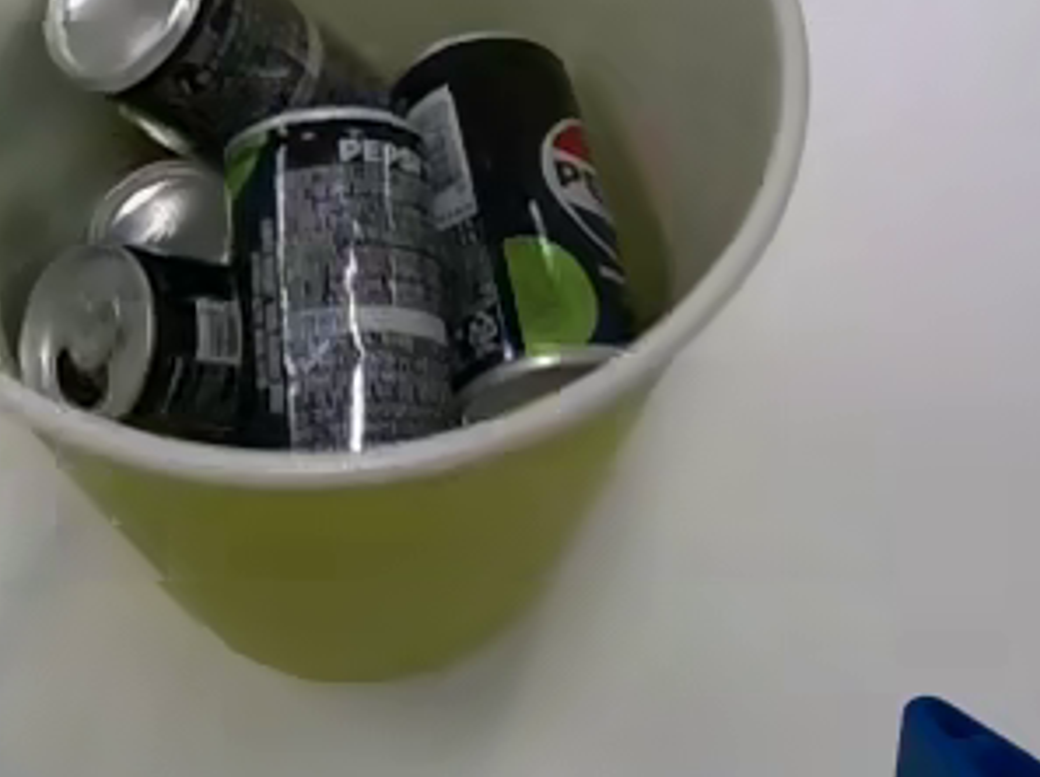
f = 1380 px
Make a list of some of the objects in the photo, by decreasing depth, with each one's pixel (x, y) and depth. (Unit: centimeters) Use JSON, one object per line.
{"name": "black soda can", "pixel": [169, 204], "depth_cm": 38.6}
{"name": "black soda can", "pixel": [530, 243], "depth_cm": 33.2}
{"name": "black soda can", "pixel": [337, 267], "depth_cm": 31.6}
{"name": "black soda can", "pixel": [148, 341], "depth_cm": 31.3}

